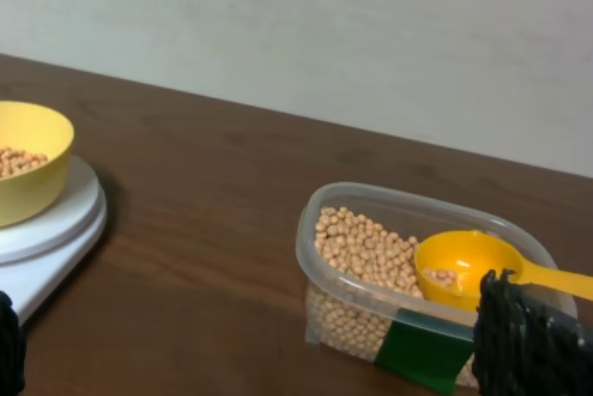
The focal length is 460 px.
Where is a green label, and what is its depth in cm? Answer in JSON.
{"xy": [427, 344], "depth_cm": 26.0}
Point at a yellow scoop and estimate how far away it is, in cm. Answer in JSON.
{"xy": [468, 252], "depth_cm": 31.4}
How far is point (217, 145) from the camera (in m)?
0.513
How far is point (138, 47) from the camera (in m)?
0.627
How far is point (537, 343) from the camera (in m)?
0.077
